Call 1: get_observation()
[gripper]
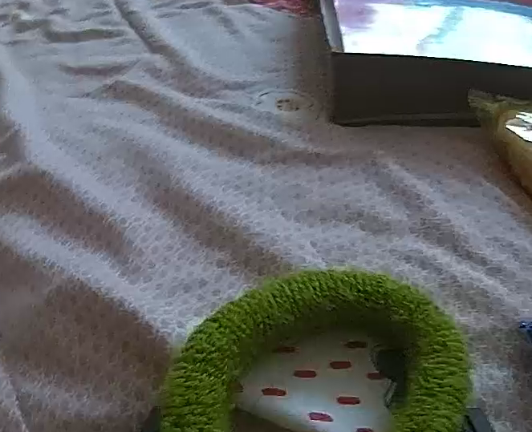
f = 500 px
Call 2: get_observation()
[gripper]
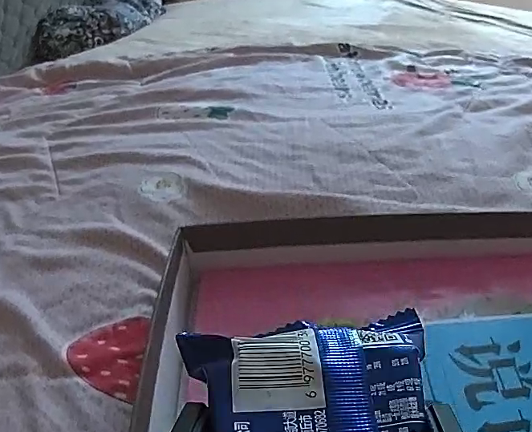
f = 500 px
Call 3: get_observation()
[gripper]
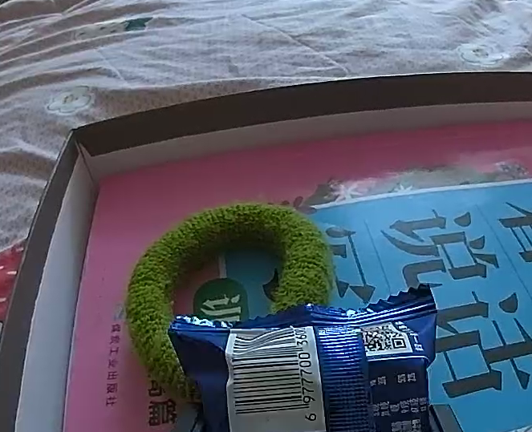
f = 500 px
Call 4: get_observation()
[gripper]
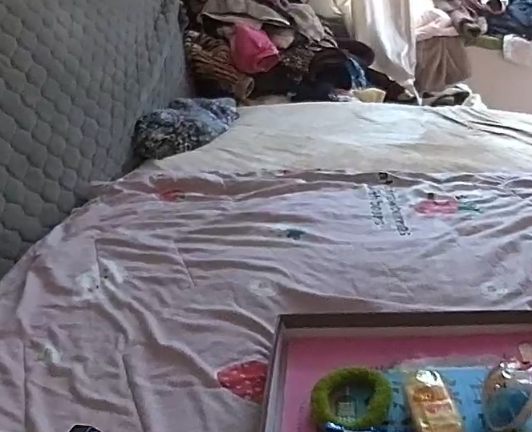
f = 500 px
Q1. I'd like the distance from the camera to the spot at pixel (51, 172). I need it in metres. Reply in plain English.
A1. Estimated at 0.914 meters.

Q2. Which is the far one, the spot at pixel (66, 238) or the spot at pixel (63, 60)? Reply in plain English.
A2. That's the spot at pixel (63, 60).

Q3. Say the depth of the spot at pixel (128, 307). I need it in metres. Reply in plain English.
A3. 0.573 meters.

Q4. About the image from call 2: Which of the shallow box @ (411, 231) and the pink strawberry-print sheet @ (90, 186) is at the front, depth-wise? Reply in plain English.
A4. The shallow box is closer to the camera.

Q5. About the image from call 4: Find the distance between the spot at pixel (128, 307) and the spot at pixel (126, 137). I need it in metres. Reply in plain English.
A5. Estimated: 0.737 meters.

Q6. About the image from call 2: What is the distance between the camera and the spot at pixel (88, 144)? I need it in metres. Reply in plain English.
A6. Looks like 0.430 meters.

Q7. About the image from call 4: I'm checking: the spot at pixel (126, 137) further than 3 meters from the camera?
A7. Nope

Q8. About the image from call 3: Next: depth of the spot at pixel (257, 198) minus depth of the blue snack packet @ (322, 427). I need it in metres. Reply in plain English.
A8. Approximately 0.114 meters.

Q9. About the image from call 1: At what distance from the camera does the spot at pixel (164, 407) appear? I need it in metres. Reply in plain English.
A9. 0.101 meters, roughly.

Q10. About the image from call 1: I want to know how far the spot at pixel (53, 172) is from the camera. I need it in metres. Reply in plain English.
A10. Roughly 0.190 meters from the viewpoint.

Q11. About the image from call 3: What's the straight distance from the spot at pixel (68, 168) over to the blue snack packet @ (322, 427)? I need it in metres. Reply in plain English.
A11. I'd say 0.168 meters.

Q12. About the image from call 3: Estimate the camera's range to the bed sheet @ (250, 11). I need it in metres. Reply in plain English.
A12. 0.399 meters from the camera.

